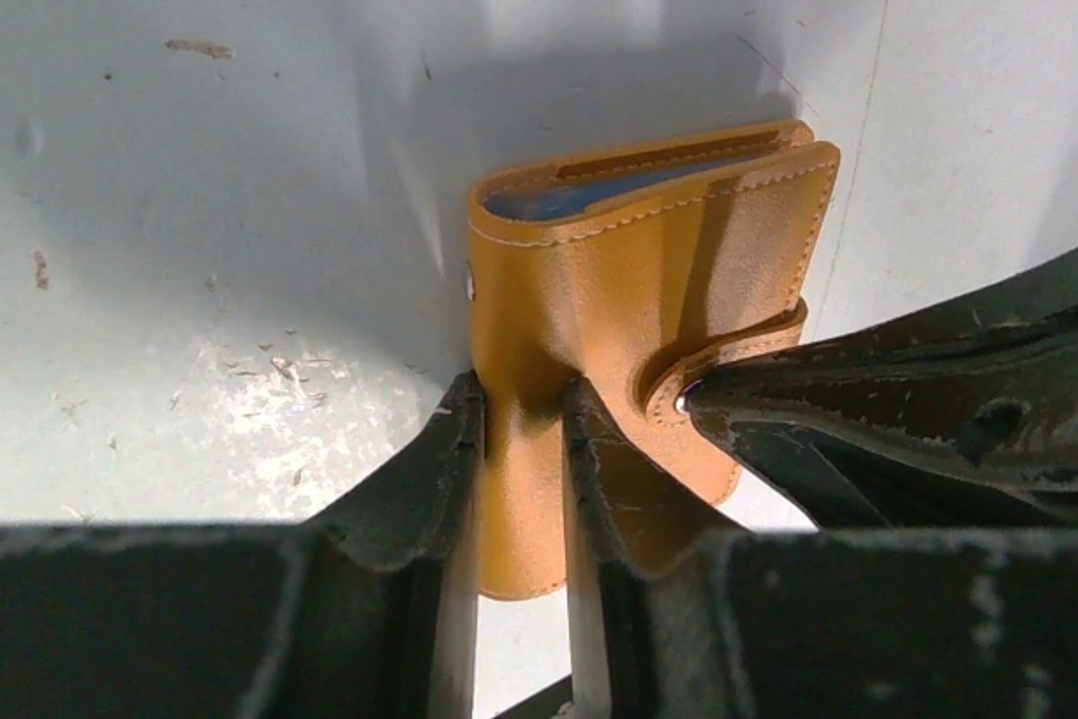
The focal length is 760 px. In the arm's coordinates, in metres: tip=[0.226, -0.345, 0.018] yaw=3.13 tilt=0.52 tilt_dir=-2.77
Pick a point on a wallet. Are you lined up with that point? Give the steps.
Wallet: pixel (643, 242)
Going straight down, the gripper lands at: (529, 394)
Error right in the image: about 0.018 m
Error up in the image: about 0.035 m
Image right, in the arm's axes = (cos(yaw), sin(yaw)) = (cos(3.13), sin(3.13)) = (-1.000, 0.012)
Image up, in the arm's axes = (-sin(yaw), cos(yaw)) = (-0.012, -1.000)
Move = error right * image right + error up * image up = 0.018 * (-1.000, 0.012) + 0.035 * (-0.012, -1.000) = (-0.018, -0.035) m
Target = tip + move = (0.226, -0.345) + (-0.018, -0.035) = (0.208, -0.380) m
Distance to move = sqrt((-0.018)^2 + (-0.035)^2) = 0.039 m
Lined up (within 0.02 m)? 0.039 >= 0.02, so no
